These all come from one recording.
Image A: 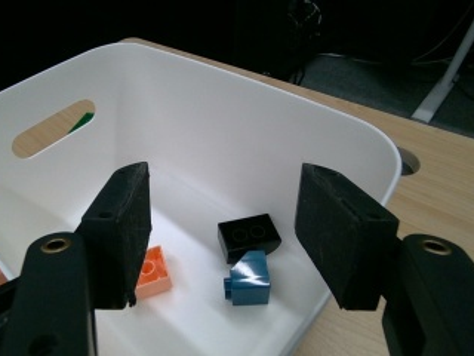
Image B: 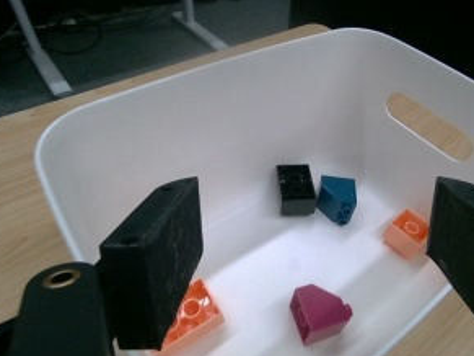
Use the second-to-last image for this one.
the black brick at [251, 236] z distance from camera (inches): 11
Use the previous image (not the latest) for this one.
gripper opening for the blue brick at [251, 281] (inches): 1
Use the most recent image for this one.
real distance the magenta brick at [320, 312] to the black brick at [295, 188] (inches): 5
